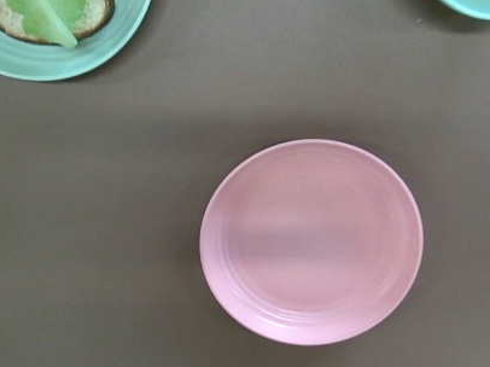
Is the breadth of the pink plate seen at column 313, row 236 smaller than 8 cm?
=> No.
